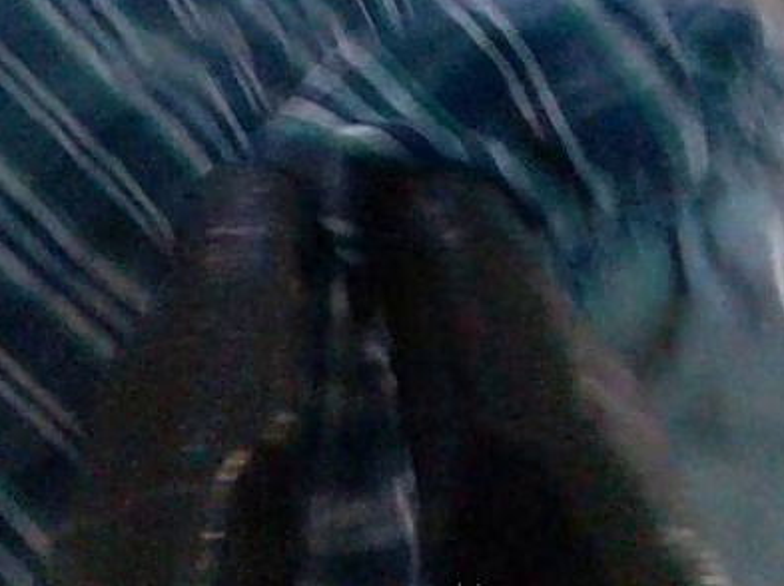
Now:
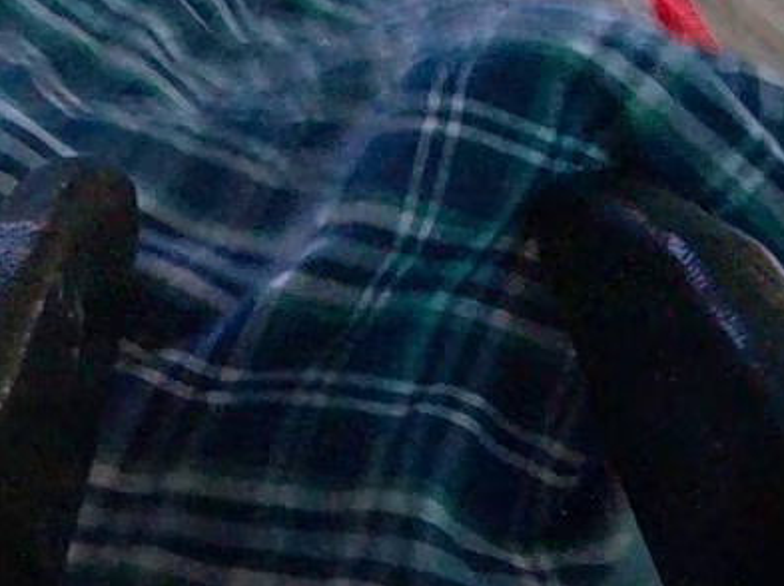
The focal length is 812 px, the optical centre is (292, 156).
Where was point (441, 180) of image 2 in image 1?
moved
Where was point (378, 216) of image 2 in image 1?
moved
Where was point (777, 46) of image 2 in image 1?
out of view
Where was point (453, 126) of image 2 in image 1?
moved
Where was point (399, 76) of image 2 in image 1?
moved
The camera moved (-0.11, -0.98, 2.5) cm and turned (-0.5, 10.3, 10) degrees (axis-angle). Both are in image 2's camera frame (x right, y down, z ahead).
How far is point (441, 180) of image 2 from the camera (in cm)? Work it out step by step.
Same point in image 1: it moved, so can't triangulate
Depth by eye ≈ 9.7 cm
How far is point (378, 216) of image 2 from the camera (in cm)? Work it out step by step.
Same point in image 1: it moved, so can't triangulate
Depth by eye ≈ 9.7 cm
